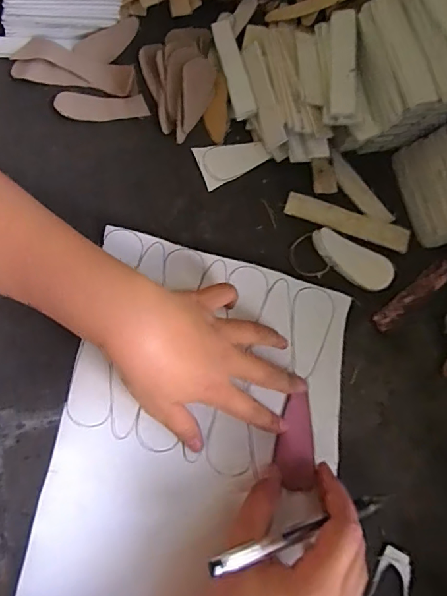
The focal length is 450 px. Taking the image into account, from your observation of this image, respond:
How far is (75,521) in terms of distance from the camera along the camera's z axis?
1.147 ft

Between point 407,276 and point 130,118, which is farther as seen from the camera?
point 407,276

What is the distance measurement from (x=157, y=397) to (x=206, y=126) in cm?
23.8

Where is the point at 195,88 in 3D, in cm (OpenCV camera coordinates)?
(-2.6, -19.9, 39.0)

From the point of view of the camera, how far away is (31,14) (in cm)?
33.6

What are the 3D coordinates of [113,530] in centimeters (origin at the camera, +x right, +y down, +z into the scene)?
(-8.3, 14.8, 35.6)

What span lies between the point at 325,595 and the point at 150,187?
28.4 cm

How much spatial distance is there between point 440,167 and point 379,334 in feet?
0.485

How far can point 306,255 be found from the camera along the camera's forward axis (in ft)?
1.357

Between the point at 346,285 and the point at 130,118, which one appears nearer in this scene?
the point at 130,118

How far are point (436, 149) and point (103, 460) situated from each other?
0.362m

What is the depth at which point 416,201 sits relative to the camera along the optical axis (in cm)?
43.9

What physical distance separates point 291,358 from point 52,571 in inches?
8.76

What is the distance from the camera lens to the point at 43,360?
1.133 ft

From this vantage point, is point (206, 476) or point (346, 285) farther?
point (346, 285)

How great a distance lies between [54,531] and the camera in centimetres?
34.5

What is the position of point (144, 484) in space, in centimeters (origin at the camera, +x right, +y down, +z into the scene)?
(-6.4, 12.2, 36.5)

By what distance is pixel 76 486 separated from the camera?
35.0cm

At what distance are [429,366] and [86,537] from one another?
293mm

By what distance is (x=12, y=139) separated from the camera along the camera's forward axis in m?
0.353

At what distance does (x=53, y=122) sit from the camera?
0.363 m
